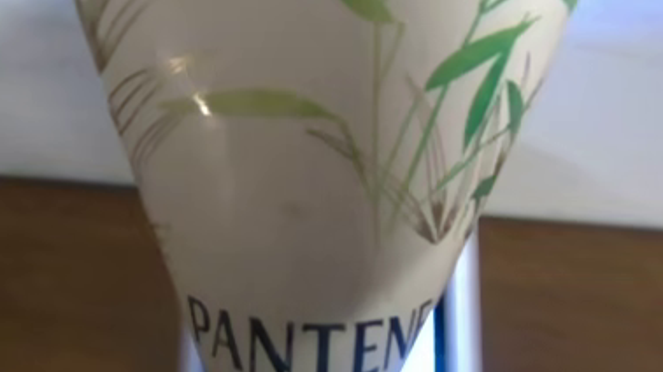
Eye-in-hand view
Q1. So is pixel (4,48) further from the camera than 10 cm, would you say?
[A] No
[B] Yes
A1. [B] Yes

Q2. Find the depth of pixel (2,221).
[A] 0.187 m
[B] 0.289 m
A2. [B] 0.289 m

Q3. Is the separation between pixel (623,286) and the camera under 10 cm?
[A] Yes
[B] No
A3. [B] No

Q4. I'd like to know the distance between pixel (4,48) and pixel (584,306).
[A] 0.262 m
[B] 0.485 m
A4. [A] 0.262 m

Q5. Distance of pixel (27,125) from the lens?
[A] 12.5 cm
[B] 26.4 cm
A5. [B] 26.4 cm

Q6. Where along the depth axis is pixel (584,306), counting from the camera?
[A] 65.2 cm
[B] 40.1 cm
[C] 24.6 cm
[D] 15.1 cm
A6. [C] 24.6 cm

